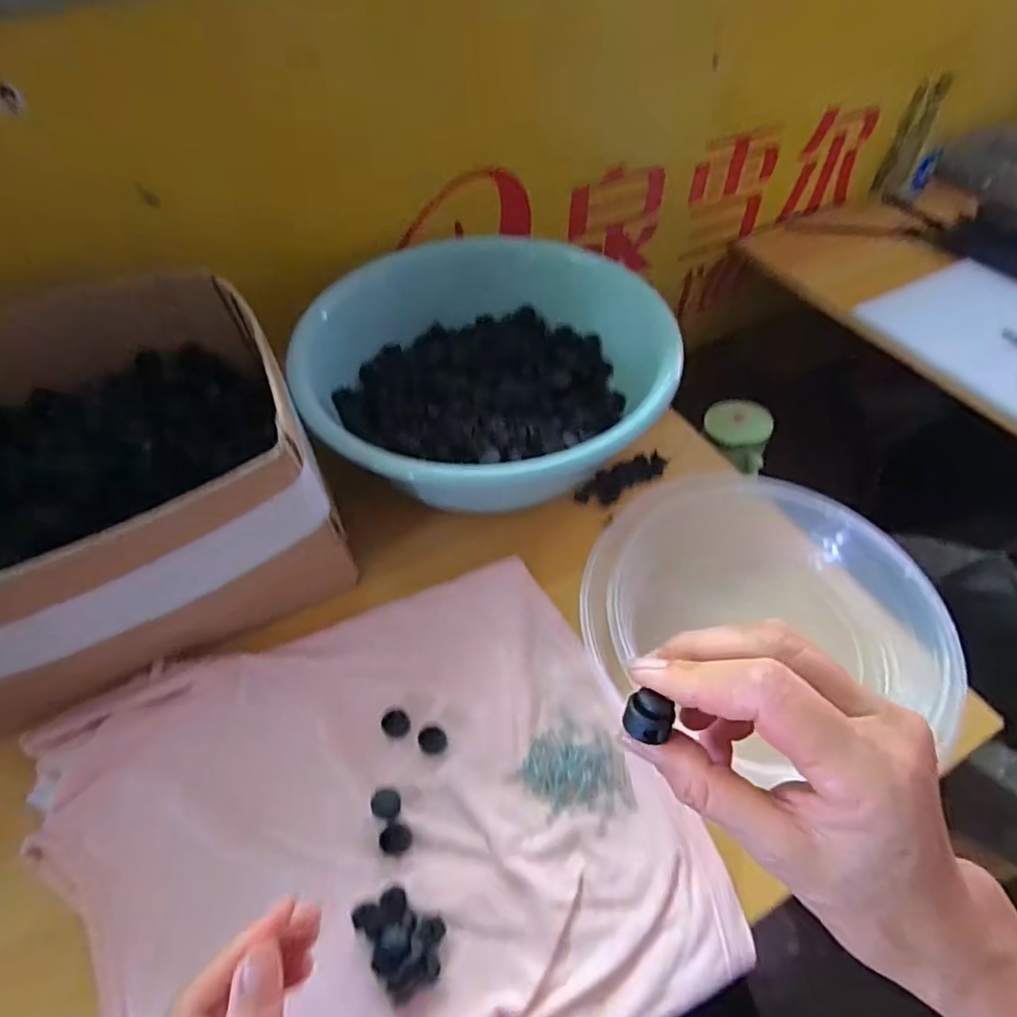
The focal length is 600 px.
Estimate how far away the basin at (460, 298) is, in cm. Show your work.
Opposite edges: (287, 373), (682, 373)
Actual size ≈ 32.7 cm
Size in the image = 682 - 287 = 395 px
Distance from the camera = focal length × actual size / size in the image = 600 × 32.7 / 395 = 49.7 cm
